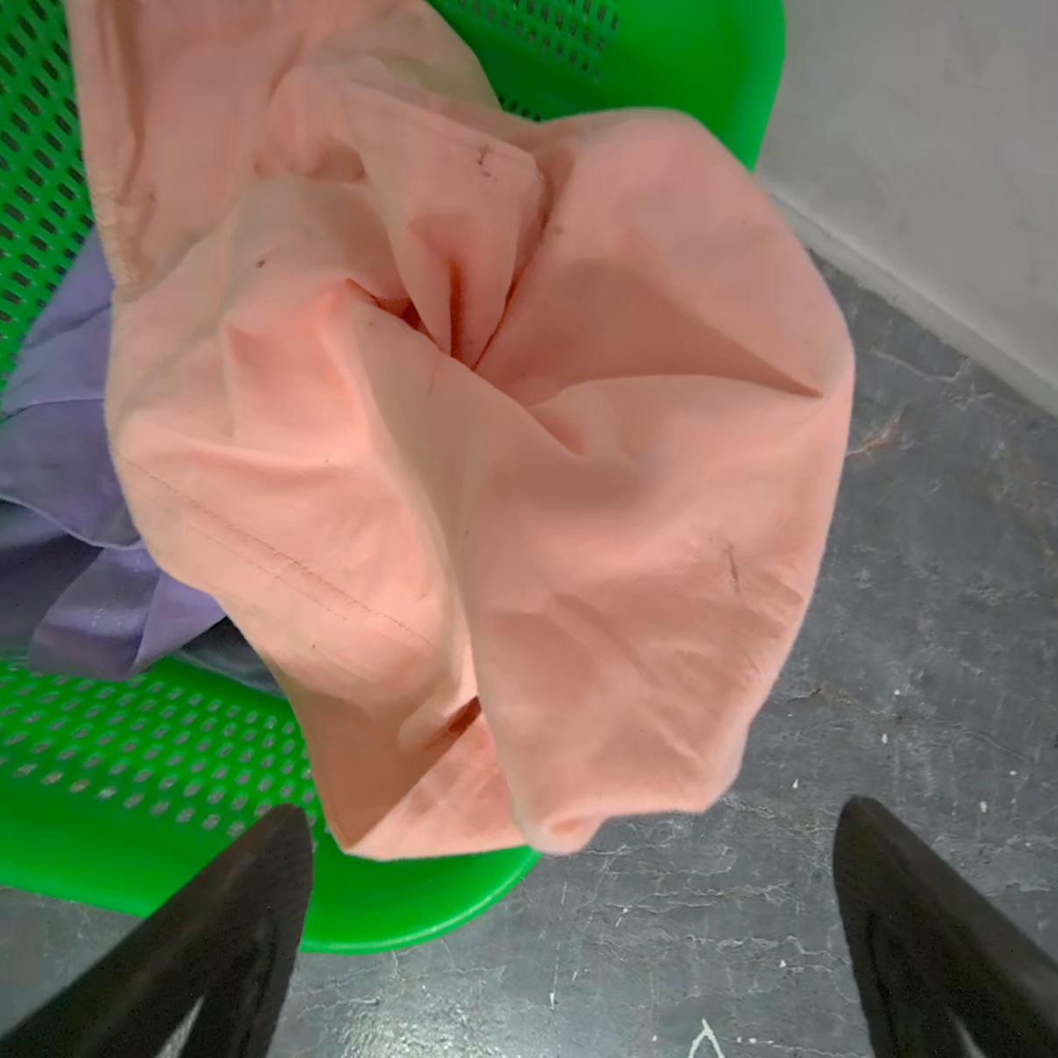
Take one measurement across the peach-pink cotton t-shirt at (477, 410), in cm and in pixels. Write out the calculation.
Actual span ≈ 23.4 cm
Opposite edges: (111, 445), (851, 375)
Span in pixels = √((851 - 111)² + (445 - 375)²) = 743 px
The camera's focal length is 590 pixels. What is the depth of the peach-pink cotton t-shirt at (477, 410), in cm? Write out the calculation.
Depth = focal length × actual span / span in pixels = 590 × 23.4 / 743 = 18.6 cm
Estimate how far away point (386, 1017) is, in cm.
24.9
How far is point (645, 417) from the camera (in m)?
0.152
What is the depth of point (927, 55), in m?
0.257
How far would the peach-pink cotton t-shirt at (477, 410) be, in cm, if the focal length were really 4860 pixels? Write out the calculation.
Depth = focal length × actual span / span in pixels = 4860 × 23.4 / 743 = 153.1 cm
